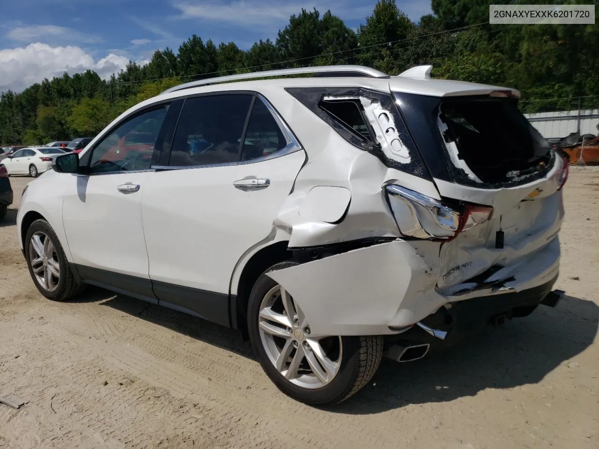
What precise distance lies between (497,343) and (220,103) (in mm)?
2710

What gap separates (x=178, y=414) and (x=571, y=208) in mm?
8640

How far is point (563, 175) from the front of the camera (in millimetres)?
3225

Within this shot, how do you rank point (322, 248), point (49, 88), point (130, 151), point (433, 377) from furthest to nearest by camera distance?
point (49, 88), point (130, 151), point (433, 377), point (322, 248)

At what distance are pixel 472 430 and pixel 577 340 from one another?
1568 millimetres

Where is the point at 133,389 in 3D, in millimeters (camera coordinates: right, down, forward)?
(-1090, 1084, 3295)

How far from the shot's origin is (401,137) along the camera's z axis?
2.63 meters

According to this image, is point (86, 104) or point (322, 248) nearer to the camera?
point (322, 248)

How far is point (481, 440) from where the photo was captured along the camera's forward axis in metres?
2.65

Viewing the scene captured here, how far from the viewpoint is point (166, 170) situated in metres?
3.69

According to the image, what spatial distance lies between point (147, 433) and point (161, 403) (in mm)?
305

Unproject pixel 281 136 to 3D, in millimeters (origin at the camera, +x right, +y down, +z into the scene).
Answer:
(-111, -543, 3088)

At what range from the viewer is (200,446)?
2699 mm

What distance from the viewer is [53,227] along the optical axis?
15.5ft

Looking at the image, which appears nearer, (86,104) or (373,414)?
(373,414)

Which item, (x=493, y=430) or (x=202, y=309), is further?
(x=202, y=309)

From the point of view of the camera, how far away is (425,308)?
2.58m

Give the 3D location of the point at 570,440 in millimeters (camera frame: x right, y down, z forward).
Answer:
(1426, 1140, 2641)

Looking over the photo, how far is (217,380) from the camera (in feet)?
11.1

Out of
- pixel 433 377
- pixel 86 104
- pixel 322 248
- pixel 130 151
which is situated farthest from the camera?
pixel 86 104

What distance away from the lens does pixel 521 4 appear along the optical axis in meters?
22.9

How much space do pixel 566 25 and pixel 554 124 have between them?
6183mm

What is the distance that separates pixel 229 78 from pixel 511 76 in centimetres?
2379
